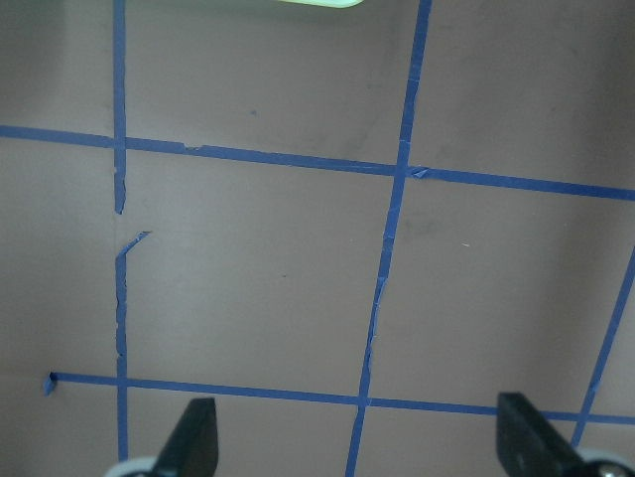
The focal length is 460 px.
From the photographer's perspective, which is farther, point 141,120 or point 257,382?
point 257,382

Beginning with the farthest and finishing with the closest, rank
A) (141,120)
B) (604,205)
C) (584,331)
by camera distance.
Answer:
(584,331) → (604,205) → (141,120)

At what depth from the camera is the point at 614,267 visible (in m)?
0.439

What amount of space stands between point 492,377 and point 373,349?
0.128 meters

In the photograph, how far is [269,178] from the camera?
404 millimetres

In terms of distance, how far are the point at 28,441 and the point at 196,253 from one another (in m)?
0.282

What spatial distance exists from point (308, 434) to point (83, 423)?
232 mm

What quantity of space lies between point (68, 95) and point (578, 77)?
0.425 metres

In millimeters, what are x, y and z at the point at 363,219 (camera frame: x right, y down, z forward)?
(41, -19, 417)

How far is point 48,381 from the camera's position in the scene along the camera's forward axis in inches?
17.89

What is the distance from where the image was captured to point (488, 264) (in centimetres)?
43.4

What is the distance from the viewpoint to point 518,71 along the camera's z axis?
383 millimetres

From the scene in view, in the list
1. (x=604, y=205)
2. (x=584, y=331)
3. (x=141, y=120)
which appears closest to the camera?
(x=141, y=120)

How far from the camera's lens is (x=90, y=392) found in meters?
0.463

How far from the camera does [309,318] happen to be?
17.53 inches

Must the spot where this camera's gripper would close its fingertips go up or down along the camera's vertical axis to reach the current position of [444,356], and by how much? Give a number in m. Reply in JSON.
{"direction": "down", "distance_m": 0.058}

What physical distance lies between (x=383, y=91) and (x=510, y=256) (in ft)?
0.635

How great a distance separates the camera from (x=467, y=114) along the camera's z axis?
1.287 feet

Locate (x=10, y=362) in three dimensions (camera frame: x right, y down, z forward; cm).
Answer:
(-30.3, 12.0, 45.0)

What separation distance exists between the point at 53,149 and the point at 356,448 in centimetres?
41.4

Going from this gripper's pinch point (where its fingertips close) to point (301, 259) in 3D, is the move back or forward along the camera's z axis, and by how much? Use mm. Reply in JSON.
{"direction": "forward", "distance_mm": 267}

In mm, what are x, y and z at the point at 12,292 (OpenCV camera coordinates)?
(-286, 49, 429)

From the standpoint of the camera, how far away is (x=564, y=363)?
0.468 meters

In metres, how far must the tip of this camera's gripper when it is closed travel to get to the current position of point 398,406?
0.345

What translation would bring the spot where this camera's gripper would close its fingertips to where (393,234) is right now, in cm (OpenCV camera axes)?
(5.6, -6.3, 26.2)

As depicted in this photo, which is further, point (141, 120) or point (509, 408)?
point (141, 120)

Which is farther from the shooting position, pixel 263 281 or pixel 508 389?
pixel 508 389
